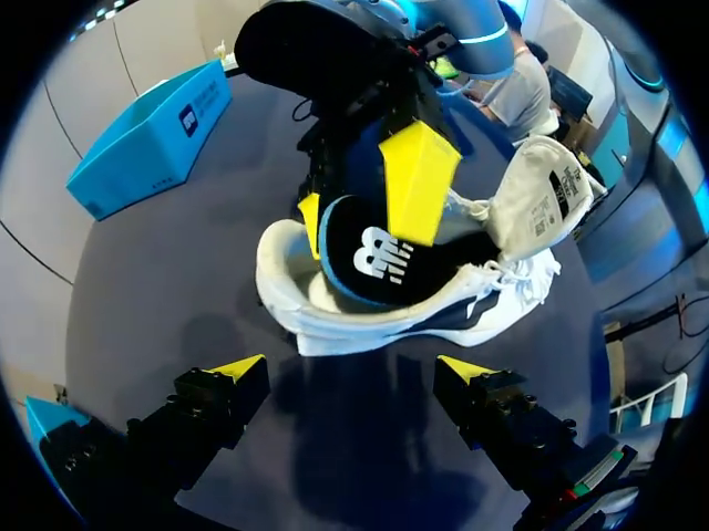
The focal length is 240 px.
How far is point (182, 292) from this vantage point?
21.9 centimetres

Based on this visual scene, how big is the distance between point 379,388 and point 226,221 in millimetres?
257

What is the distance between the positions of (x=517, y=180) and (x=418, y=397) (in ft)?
0.626

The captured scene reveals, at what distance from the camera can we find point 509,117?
61.0cm

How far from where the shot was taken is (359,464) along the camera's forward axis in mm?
156

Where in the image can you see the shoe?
(334,321)

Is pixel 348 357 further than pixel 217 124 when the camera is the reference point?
No

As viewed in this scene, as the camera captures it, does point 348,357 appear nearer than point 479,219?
No

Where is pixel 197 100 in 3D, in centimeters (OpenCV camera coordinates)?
(-30.0, -33.1, 28.5)

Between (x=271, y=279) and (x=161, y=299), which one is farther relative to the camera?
(x=161, y=299)

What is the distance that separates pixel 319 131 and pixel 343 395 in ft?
0.691

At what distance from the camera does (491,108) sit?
2.067ft

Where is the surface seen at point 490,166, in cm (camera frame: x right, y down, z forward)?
(23.4, -17.8, 32.0)

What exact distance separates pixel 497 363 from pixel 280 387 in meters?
0.214

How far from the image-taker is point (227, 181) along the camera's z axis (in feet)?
0.958

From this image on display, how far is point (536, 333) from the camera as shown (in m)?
0.204

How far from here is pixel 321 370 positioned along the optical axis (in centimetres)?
19.4

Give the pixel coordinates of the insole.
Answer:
[382, 267]

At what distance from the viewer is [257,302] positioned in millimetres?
219
